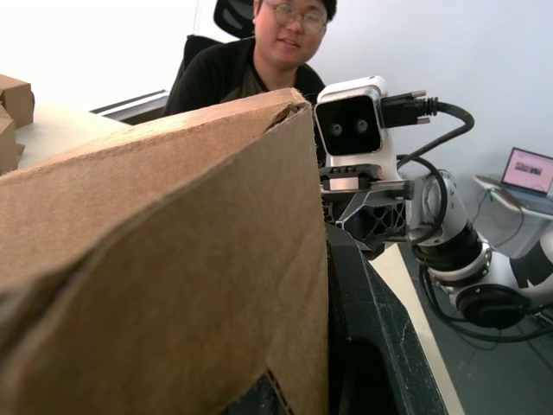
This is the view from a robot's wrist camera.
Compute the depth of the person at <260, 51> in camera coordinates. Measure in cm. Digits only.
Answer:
88.3
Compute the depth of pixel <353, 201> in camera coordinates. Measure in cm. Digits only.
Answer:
20.2
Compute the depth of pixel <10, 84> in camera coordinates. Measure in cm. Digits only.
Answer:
56.2
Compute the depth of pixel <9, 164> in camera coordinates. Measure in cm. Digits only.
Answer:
50.0
